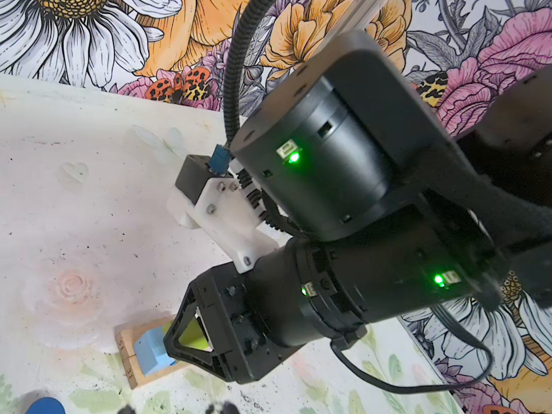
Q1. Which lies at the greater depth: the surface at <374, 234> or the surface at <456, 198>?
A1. The surface at <374, 234>

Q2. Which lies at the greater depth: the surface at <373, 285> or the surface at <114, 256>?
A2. The surface at <114, 256>

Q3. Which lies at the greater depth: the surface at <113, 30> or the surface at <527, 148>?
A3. The surface at <113, 30>

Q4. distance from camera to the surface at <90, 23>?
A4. Approx. 45.7 cm

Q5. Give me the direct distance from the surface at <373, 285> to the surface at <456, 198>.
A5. Approx. 5.2 cm

